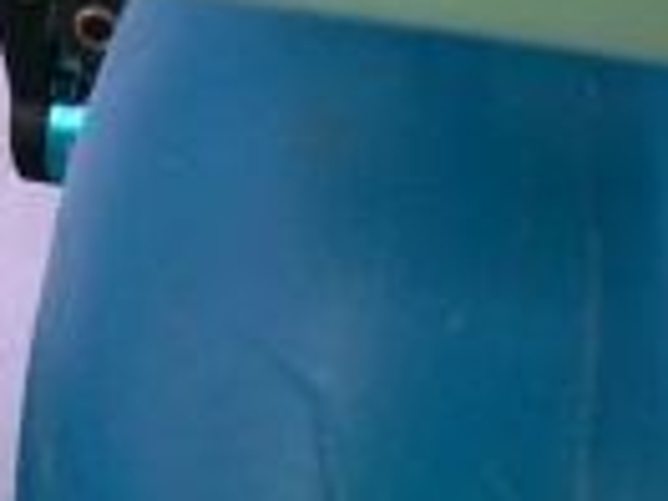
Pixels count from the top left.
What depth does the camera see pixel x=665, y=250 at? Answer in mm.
Approximately 58 mm
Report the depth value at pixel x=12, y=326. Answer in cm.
Approximately 30.7 cm
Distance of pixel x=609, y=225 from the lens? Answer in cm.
Approximately 5.7 cm
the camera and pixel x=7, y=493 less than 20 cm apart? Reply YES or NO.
NO
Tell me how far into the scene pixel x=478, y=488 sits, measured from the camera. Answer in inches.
Approximately 2.2 in
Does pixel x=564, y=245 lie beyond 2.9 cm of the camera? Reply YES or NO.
YES
